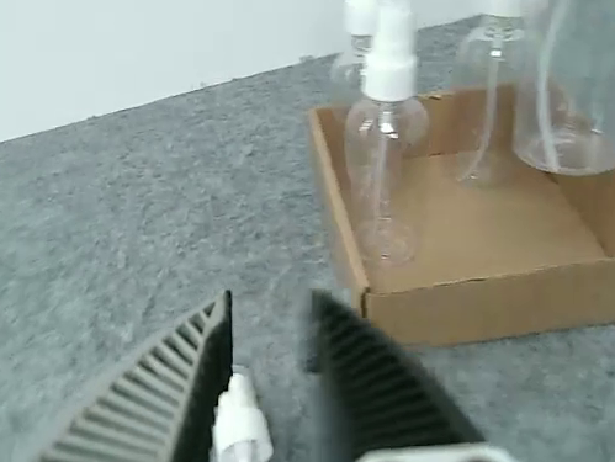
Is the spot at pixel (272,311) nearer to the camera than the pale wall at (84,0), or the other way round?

The spot at pixel (272,311)

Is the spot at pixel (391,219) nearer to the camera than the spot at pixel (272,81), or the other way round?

The spot at pixel (391,219)

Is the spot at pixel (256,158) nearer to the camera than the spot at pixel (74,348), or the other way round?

The spot at pixel (74,348)

